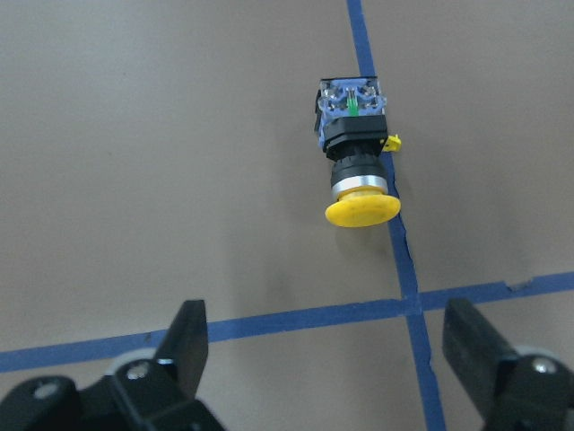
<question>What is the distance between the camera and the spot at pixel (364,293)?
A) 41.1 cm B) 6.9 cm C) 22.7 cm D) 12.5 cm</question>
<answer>C) 22.7 cm</answer>
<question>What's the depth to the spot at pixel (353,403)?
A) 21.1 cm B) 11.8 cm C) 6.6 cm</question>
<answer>A) 21.1 cm</answer>
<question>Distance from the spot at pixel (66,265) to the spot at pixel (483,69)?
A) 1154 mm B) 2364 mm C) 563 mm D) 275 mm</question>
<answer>D) 275 mm</answer>
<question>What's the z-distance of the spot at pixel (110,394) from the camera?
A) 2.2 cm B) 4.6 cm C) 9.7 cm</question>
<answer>C) 9.7 cm</answer>
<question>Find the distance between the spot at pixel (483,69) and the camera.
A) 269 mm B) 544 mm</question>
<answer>A) 269 mm</answer>
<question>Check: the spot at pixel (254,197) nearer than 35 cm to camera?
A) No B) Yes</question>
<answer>B) Yes</answer>
